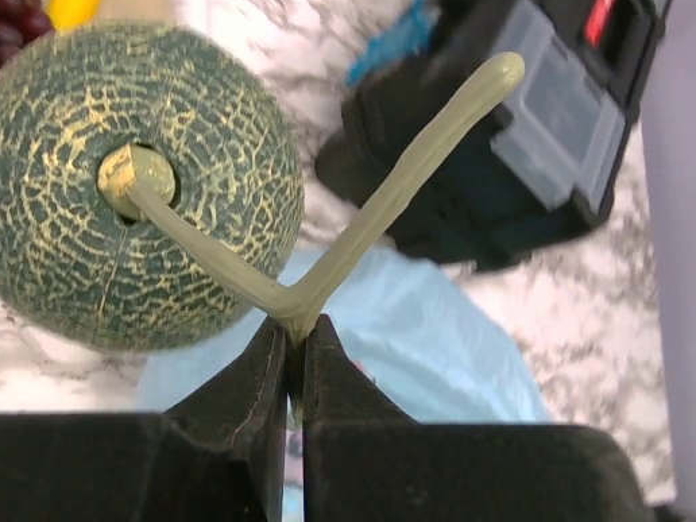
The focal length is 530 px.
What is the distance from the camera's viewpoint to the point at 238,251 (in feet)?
0.54

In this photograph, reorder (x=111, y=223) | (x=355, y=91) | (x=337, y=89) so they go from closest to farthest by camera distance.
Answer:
1. (x=111, y=223)
2. (x=355, y=91)
3. (x=337, y=89)

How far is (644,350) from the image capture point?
0.79 meters

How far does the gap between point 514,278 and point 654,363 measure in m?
0.32

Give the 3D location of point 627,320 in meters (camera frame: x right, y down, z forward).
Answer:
(0.403, 0.086, 0.776)

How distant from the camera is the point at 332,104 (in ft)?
1.79

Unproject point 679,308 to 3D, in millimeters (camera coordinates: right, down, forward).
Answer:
(504, 72, 822)

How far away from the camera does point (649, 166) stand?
889 mm

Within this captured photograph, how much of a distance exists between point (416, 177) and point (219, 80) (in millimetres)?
82

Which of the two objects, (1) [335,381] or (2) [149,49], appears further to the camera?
(2) [149,49]

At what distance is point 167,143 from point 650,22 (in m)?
0.53

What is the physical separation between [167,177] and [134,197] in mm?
12

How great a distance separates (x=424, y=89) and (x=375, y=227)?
0.929 ft

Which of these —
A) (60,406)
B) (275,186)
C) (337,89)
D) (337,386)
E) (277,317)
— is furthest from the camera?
(337,89)

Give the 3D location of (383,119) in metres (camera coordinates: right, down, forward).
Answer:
(0.027, -0.109, 0.407)

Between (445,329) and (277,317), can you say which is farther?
(445,329)

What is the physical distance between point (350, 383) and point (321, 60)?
0.51 meters

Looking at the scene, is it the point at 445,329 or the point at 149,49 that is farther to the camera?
the point at 445,329

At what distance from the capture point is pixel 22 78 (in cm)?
15.1

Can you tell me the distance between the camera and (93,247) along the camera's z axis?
0.15 m

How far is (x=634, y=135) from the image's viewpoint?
0.86 m

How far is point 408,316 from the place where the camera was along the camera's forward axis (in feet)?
1.28

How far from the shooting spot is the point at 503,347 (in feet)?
1.32
